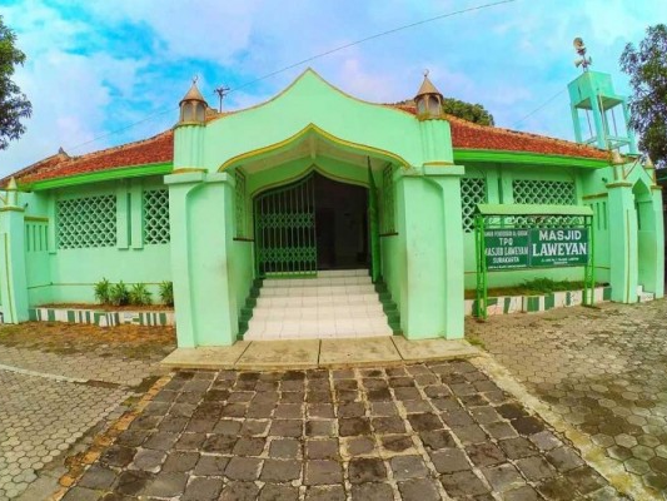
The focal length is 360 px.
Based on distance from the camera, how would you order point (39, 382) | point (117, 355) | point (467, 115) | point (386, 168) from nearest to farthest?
point (39, 382)
point (117, 355)
point (386, 168)
point (467, 115)

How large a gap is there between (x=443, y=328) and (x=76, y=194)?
25.4ft

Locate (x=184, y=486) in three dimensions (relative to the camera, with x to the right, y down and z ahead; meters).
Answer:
(-1.00, 1.58, 2.34)

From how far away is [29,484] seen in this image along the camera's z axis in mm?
2353

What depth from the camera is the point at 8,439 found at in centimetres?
288

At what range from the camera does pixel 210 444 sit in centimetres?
281

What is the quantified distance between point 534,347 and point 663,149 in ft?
33.0

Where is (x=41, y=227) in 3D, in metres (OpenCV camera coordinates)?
(-6.25, -0.50, 7.36)

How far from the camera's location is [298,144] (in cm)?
539

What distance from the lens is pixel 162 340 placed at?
5597mm

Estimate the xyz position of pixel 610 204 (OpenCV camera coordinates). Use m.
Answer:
(5.55, -0.92, 7.40)

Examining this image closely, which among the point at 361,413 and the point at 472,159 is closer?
the point at 361,413

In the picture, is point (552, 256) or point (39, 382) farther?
point (552, 256)

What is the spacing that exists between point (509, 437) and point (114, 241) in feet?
24.7

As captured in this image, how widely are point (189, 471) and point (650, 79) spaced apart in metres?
14.1

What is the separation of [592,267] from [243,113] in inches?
267

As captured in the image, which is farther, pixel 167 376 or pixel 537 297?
pixel 537 297

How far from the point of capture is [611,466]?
99.2 inches

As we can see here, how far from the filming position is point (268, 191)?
22.2 feet

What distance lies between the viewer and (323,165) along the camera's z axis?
21.8ft

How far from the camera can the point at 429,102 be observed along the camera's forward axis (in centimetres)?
503

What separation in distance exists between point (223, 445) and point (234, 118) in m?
3.98

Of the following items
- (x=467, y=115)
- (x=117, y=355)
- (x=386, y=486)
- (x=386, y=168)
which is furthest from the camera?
(x=467, y=115)
